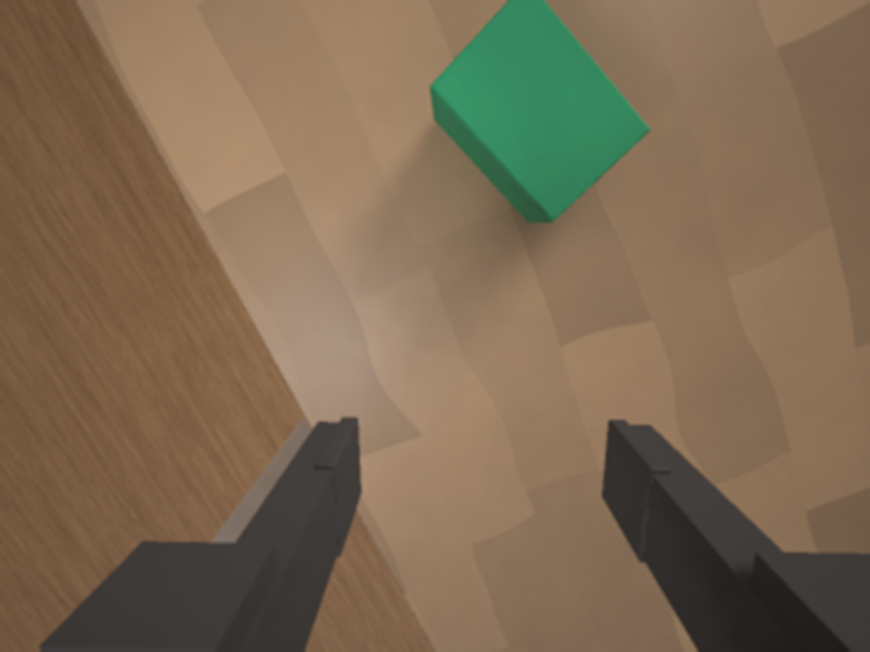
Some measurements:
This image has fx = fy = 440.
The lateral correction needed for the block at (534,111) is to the right.
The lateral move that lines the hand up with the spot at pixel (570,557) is eight centimetres to the right.
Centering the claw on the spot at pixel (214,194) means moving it fifteen centimetres to the left and nine centimetres up.
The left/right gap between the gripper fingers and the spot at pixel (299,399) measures eleven centimetres to the left.
